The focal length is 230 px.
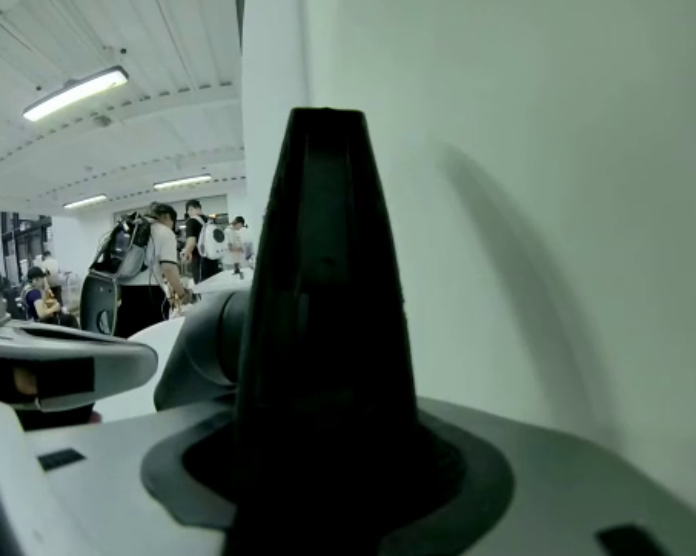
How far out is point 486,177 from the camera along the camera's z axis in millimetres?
159

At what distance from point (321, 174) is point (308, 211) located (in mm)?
24

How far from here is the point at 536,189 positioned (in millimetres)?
123

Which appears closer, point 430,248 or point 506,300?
point 506,300

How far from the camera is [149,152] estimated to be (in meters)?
2.80

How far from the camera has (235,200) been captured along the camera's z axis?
509.5 centimetres

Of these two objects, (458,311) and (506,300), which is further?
(458,311)

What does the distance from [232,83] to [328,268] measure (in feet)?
10.01

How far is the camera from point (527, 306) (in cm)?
14.5

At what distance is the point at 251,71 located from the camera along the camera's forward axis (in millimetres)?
421

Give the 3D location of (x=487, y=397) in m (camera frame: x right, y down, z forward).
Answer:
(0.131, 0.110, 0.187)

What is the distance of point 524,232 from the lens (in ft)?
0.46

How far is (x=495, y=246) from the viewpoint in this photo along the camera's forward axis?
0.542ft

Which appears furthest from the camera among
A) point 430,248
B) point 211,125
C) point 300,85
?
point 211,125

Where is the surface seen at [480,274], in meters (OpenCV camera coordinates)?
(0.113, -0.003, 0.185)

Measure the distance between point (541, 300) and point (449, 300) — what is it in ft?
0.33

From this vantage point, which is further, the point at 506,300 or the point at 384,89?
the point at 384,89

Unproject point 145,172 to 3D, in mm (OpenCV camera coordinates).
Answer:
(-3791, -1999, 3189)

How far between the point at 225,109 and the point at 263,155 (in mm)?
2992

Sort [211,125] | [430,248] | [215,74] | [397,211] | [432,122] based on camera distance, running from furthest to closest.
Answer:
[211,125], [215,74], [397,211], [430,248], [432,122]

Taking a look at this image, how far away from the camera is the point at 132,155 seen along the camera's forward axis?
269.6cm

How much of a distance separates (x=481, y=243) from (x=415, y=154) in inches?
5.02
